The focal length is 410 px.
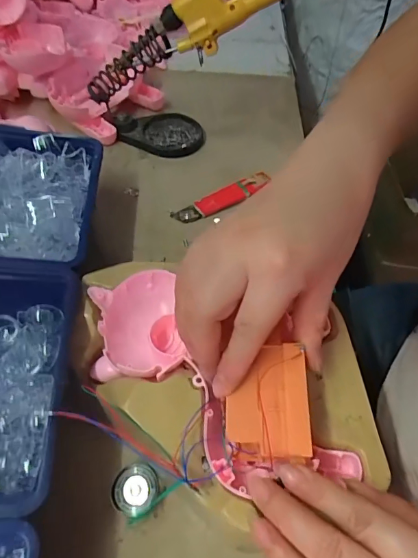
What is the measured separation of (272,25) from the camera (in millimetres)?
591

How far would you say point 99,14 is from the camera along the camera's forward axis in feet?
1.703

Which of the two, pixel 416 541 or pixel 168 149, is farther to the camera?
pixel 168 149

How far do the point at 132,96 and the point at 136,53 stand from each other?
88 mm

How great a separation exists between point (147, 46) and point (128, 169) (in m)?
0.114

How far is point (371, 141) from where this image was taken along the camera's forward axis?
0.253 meters

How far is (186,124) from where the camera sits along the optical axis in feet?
1.515

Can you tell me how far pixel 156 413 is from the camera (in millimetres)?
228

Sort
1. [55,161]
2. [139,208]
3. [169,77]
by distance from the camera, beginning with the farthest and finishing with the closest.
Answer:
1. [169,77]
2. [139,208]
3. [55,161]

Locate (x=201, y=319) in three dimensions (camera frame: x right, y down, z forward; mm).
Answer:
(-4, 20, 200)

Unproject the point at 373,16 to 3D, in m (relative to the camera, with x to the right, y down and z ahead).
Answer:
(0.290, -0.461, 0.727)

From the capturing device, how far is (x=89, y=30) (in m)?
0.496

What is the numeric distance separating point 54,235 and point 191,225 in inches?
4.72

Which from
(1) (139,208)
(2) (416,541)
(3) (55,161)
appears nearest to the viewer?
(2) (416,541)

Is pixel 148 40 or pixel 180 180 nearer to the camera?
pixel 148 40

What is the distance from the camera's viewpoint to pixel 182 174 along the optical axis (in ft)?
1.398

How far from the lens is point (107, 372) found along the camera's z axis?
0.257m

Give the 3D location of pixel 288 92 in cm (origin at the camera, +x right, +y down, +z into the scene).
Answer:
(9.7, -22.8, 50.5)

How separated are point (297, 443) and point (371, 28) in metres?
0.795

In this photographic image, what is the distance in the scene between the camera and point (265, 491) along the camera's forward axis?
7.73 inches

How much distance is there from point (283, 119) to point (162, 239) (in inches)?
8.68

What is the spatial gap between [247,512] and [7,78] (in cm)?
47.0

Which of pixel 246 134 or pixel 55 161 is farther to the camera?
pixel 246 134
